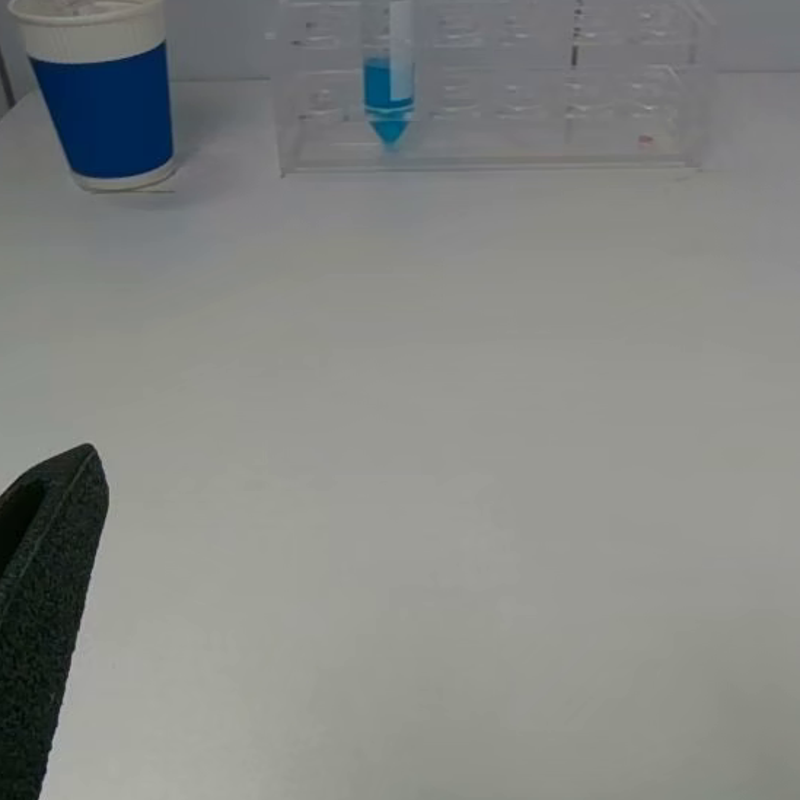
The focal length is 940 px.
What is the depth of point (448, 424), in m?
0.35
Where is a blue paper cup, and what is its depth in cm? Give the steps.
Position in the image: (121, 146)
Edges: (40, 89), (167, 81)
Apparent size = sqrt((167 - 40)^2 + (89 - 81)^2) = 127 px
Real size: about 6.5 cm
Distance from the camera = focal length * real size / apparent size = 940 * 6.5 / 127 = 48.1 cm
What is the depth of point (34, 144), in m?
0.58
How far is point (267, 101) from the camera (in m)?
0.63
